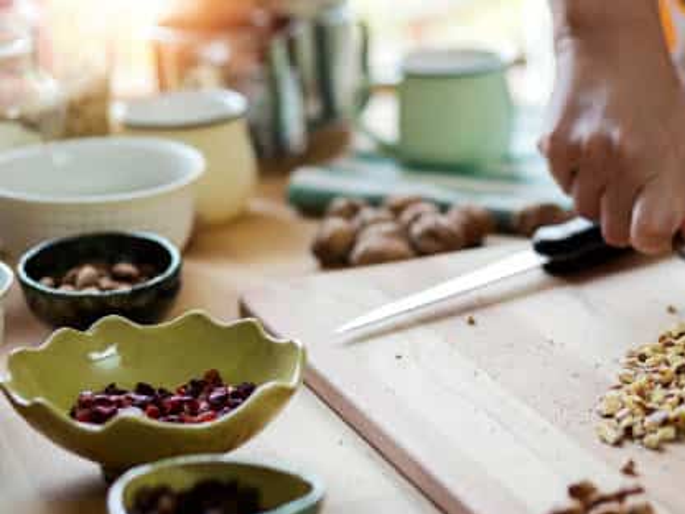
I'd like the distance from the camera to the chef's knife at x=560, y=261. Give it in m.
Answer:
About 1.50 meters
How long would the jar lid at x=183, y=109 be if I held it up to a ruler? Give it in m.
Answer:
About 0.10 meters
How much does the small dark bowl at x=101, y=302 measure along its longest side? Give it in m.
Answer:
About 0.10 meters
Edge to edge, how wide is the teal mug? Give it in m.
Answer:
About 0.10 meters
